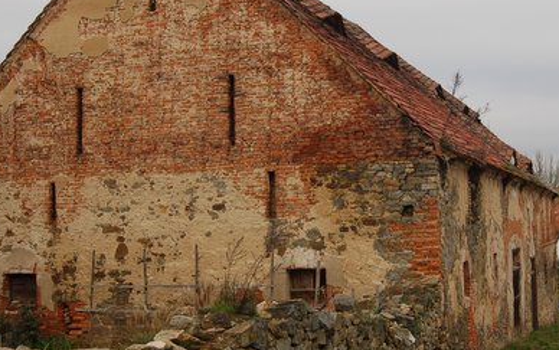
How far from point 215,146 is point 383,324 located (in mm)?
5275

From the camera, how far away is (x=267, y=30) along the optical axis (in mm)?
15578

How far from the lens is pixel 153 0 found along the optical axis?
16.5 m

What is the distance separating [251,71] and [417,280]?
480 centimetres

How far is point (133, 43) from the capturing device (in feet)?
54.7

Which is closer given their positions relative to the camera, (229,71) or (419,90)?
(229,71)

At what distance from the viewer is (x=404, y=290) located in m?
14.2

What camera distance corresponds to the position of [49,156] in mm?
17203

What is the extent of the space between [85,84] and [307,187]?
501cm

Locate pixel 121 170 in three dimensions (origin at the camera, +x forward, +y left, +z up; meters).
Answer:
(16.56, 2.96, 0.08)

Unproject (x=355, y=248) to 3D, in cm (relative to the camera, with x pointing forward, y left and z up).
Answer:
(1470, -128, -125)

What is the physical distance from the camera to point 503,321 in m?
20.2

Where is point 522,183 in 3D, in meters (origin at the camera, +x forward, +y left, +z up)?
(23.08, -6.55, -0.24)

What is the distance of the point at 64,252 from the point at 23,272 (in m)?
0.98

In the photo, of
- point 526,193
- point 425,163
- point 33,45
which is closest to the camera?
point 425,163

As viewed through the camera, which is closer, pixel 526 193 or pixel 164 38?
pixel 164 38

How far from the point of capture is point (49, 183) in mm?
17163

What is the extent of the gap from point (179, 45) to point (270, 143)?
2606 millimetres

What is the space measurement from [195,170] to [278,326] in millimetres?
6621

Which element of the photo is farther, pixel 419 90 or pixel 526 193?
pixel 526 193

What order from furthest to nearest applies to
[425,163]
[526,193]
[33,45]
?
[526,193] → [33,45] → [425,163]

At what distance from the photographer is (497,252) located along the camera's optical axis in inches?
781

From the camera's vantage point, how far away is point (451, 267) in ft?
49.6
